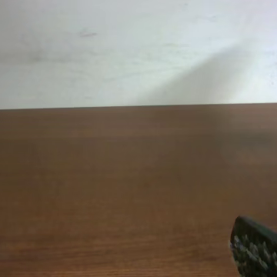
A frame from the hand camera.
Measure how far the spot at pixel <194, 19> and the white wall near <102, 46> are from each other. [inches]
~8.2in
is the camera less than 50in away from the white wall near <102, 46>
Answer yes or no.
yes
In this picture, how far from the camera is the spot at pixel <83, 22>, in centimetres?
~52.5cm
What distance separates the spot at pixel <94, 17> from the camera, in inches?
~20.6in
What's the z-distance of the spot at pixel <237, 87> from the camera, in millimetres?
~636mm
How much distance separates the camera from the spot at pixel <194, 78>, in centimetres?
~61.4cm
